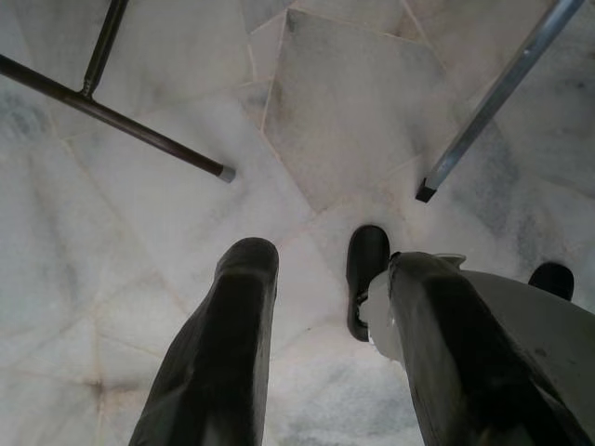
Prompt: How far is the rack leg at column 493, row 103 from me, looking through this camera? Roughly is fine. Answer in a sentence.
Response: Along the camera's viewing axis, the rack leg at column 493, row 103 is 46 centimetres out.

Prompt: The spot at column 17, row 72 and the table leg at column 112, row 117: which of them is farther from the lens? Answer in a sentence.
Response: Measured from the camera, the farther of the spot at column 17, row 72 and the table leg at column 112, row 117 is the table leg at column 112, row 117.

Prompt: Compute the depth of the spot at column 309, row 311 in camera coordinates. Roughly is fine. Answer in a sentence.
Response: Relative to the camera, the spot at column 309, row 311 sits at a depth of 66 centimetres.

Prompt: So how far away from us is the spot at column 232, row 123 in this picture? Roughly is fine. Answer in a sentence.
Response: From where the picture was taken, the spot at column 232, row 123 is about 65 centimetres away.

